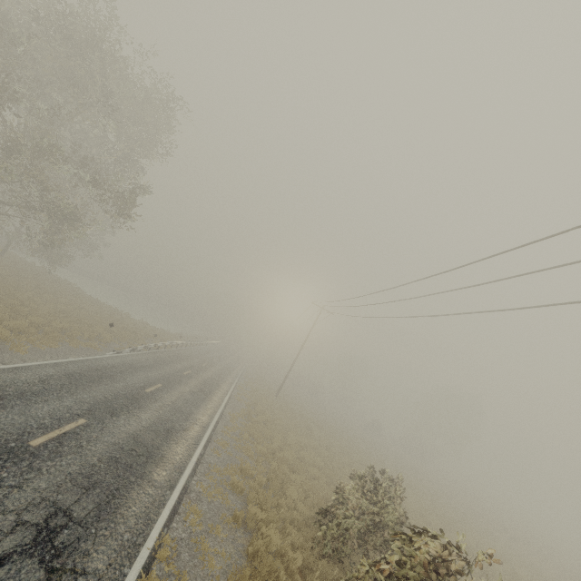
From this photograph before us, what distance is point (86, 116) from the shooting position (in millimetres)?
21469

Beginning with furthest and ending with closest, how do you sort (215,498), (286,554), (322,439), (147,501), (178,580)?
(322,439)
(215,498)
(286,554)
(147,501)
(178,580)

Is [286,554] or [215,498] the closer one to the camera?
[286,554]

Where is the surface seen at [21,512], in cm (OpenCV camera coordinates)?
(-492, 406, 531)

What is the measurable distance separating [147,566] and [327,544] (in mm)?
5308

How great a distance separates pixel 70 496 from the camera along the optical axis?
621cm

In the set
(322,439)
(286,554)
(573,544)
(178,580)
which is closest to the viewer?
(178,580)

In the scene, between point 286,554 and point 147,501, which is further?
point 286,554

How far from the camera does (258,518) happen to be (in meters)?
8.58

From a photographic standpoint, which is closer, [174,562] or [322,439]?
[174,562]

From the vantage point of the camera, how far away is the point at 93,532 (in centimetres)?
573

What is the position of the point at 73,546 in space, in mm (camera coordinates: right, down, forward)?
(-3929, 4635, 5250)

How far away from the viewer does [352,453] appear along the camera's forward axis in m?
25.0

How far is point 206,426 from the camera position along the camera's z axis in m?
14.3

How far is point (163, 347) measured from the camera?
29.1 meters

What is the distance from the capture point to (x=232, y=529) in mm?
8297

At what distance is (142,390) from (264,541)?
364 inches

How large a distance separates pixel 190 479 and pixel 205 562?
2.96 meters

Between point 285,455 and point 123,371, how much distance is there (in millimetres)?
9731

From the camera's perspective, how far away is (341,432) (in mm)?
32656
